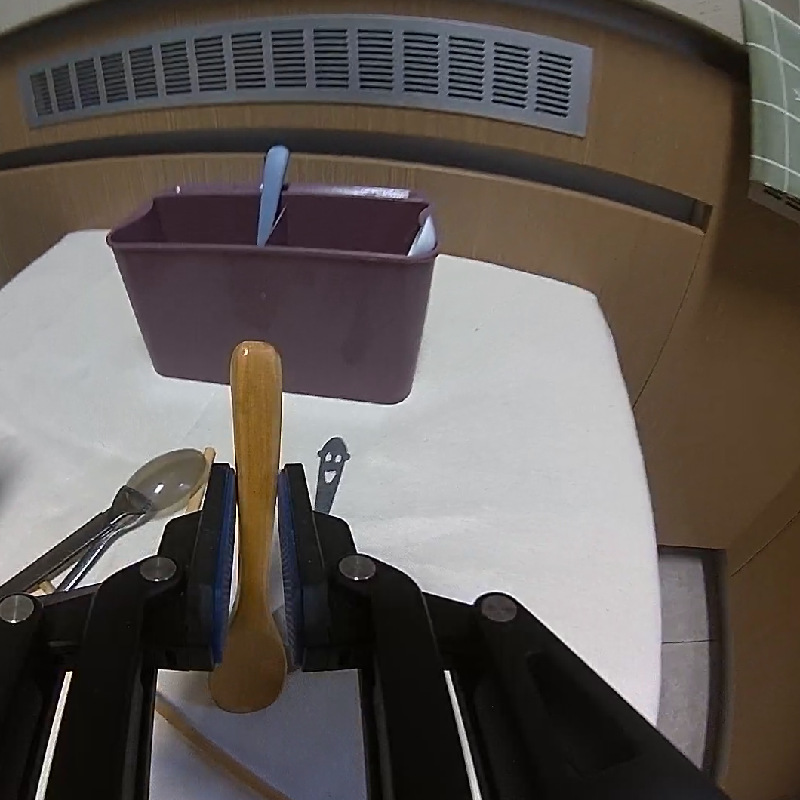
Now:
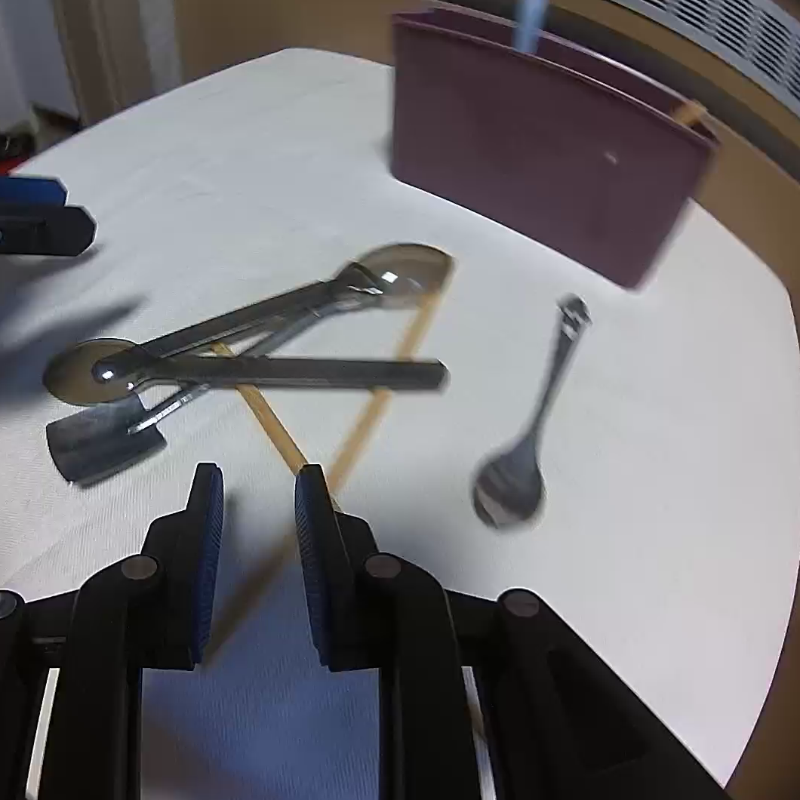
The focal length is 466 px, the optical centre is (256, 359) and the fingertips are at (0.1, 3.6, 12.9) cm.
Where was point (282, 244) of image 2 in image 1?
[72, 478]
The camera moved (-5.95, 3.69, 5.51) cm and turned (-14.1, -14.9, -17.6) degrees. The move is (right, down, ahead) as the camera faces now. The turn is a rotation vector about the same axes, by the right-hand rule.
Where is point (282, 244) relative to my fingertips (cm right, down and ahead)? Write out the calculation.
Match in image 1: (72, 478)
Lens distortion: too large to triangulate
Depth by eye ≈ 23.1 cm
Right of the camera = (x - centre x) * depth / focal length = (282 - 256) * 23.1 / 466 = 1.3 cm
Down from the camera = (y - centre y) * depth / focal length = (244 - 359) * 23.1 / 466 = -5.7 cm
Offset = (right, down, depth) - fingertips = (1.3, -5.7, 23.1) - (0.1, 3.6, 12.9) = (1.2, -9.3, 10.2) cm
Between the fingers? no
